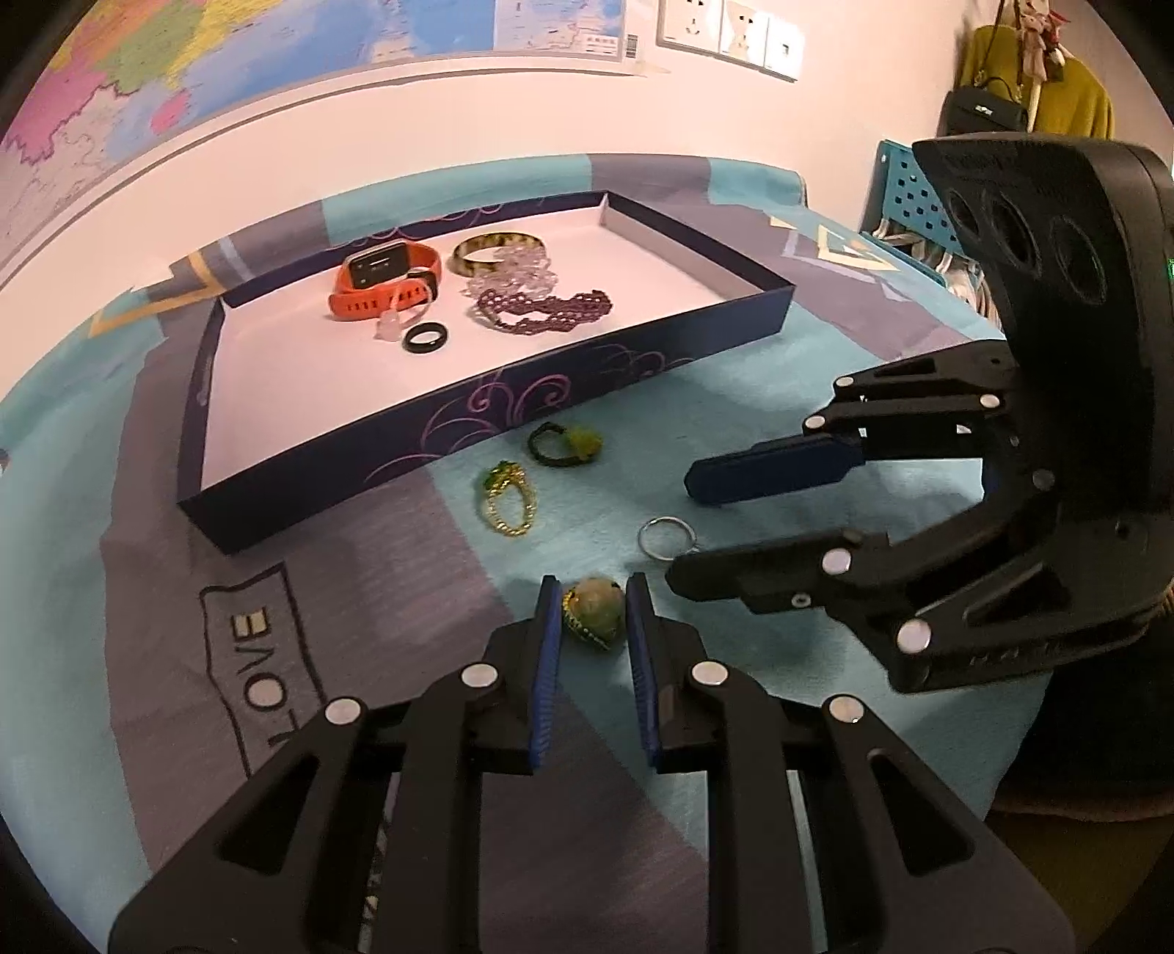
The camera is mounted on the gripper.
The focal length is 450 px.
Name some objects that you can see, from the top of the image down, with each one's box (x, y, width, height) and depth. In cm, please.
teal plastic basket: [879, 140, 86, 115], 58.3 cm
brown bangle bracelet: [450, 232, 94, 45], 25.0 cm
orange smartwatch: [328, 239, 114, 82], 25.2 cm
clear beaded bracelet: [463, 244, 95, 55], 23.5 cm
purple beaded bracelet: [476, 289, 137, 46], 22.1 cm
black hair tie: [527, 422, 76, 45], 16.3 cm
gold beaded ring: [484, 461, 52, 76], 15.3 cm

